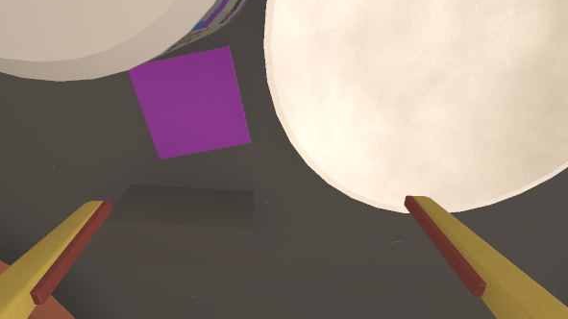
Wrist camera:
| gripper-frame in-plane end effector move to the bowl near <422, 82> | right 86 mm; up 30 mm |
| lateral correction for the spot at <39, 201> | left |
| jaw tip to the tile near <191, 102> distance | 75 mm |
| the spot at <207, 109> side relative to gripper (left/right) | left |
